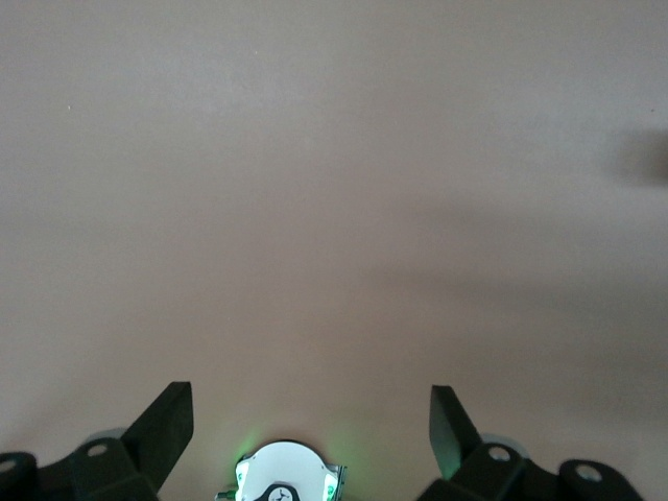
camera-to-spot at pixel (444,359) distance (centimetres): 67.6
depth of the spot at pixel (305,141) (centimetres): 58.7
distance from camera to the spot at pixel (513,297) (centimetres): 64.2
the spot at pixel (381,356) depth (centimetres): 67.8
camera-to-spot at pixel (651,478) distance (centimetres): 72.5
